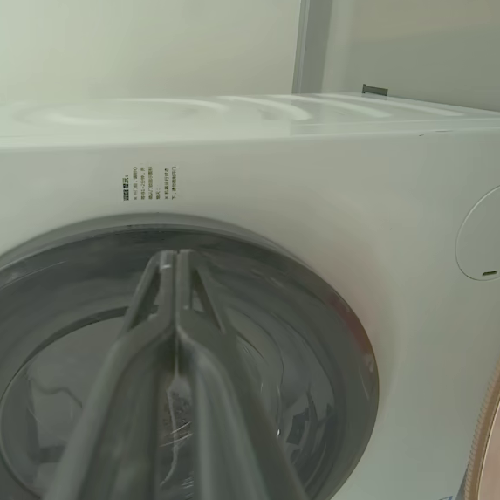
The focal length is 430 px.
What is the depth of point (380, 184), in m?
0.417
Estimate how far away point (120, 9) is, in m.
0.872
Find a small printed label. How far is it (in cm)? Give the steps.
Position in the image: (148, 183)
Endpoints: (121, 182), (178, 182)
Apparent span = 178 − 121 = 57 px
True span ≈ 4.9 cm
Depth = focal length × true span / apparent span = 430 × 4.9 / 57 = 37.0 cm
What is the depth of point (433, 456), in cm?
57.7
